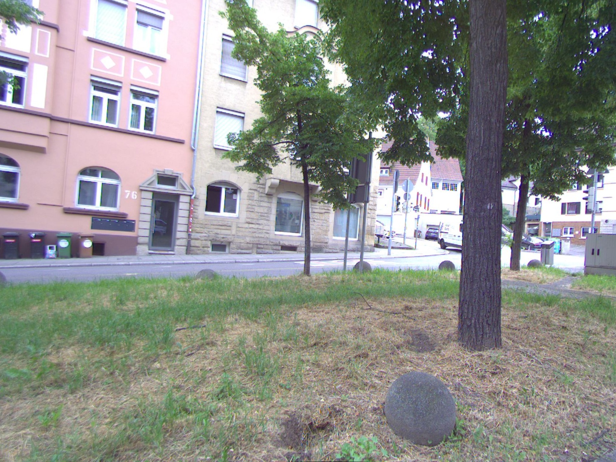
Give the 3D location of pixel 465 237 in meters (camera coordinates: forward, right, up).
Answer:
(3.93, 1.68, -0.07)

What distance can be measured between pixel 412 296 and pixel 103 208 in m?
13.9

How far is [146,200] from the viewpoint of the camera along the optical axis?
1642 cm

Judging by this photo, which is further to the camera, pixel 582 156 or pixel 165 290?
pixel 582 156

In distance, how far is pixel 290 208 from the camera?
783 inches

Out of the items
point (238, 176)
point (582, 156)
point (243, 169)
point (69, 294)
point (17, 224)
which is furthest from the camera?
point (238, 176)

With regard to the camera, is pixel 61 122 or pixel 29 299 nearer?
pixel 29 299

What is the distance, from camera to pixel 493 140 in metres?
3.95

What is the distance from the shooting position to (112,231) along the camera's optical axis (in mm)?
15960

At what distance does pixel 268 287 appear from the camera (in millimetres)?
6798

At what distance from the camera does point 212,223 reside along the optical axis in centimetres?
1765

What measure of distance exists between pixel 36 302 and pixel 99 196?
15365 millimetres

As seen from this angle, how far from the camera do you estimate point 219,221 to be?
17765mm

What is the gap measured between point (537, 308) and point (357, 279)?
3.43 metres

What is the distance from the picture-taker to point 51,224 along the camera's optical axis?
15.1 metres

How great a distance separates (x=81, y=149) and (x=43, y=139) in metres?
1.21

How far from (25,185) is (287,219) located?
1070cm

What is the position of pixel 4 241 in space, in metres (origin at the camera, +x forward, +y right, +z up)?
(13.96, -10.51, -0.37)

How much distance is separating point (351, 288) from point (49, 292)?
478 cm

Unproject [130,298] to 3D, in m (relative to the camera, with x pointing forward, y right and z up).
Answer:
(5.83, -2.62, -0.96)

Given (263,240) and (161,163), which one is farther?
(263,240)

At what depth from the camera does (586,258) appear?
12.1m

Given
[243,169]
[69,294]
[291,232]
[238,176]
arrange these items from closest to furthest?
[69,294] → [243,169] → [238,176] → [291,232]
